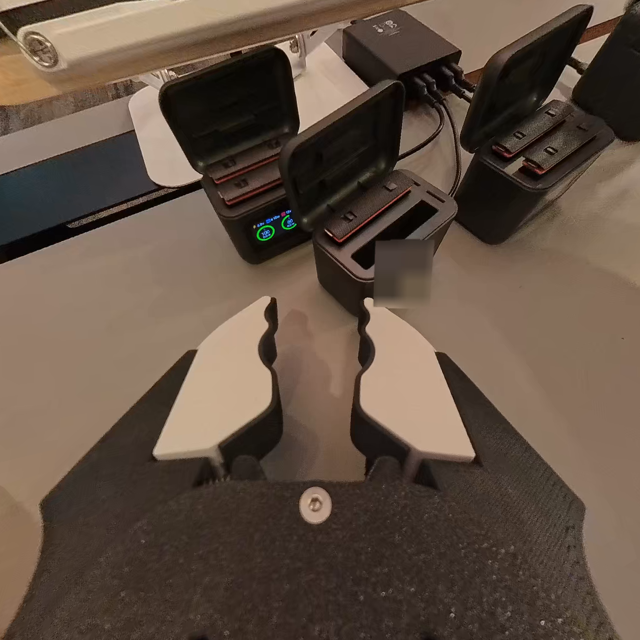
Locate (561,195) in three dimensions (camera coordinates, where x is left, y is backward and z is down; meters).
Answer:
(-0.177, -0.197, -0.092)

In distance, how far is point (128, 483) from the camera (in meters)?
0.055

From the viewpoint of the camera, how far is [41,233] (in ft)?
0.740

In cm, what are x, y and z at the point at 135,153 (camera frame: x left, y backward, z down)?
(17.5, -25.5, -15.8)

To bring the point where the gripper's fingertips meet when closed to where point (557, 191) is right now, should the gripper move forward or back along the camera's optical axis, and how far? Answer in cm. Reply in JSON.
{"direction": "forward", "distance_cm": 2.4}

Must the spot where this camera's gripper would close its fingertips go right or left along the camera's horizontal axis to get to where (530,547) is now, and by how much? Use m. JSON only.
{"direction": "right", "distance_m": 0.038}

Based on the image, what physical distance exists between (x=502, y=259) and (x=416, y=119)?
0.530 ft

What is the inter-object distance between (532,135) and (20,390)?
350 mm

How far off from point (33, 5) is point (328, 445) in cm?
25.3

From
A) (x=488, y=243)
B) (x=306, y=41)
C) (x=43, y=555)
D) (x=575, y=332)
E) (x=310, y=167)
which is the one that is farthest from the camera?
(x=306, y=41)

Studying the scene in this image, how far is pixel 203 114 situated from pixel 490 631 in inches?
8.50

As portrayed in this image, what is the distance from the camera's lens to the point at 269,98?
0.162m

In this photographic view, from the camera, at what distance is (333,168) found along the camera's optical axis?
13.7cm

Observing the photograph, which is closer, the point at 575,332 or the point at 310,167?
the point at 310,167

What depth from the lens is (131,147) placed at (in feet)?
0.851

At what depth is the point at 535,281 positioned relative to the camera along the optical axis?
0.179m

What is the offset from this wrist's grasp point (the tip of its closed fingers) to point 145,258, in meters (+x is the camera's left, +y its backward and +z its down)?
(0.134, -0.064, -0.038)

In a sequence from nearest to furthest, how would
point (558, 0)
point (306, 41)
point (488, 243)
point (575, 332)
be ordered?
1. point (575, 332)
2. point (488, 243)
3. point (306, 41)
4. point (558, 0)

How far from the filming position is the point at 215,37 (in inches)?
5.44

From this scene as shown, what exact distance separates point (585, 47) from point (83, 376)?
538 mm

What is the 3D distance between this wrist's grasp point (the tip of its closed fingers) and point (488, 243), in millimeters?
138

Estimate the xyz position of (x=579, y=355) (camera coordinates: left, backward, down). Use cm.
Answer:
(-15.4, -15.9, 2.1)

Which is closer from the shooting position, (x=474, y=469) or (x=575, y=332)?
(x=474, y=469)

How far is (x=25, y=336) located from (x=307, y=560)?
0.252 meters

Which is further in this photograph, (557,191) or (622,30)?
(622,30)

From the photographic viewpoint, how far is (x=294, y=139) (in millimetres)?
116

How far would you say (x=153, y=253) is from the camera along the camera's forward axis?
20.9 centimetres
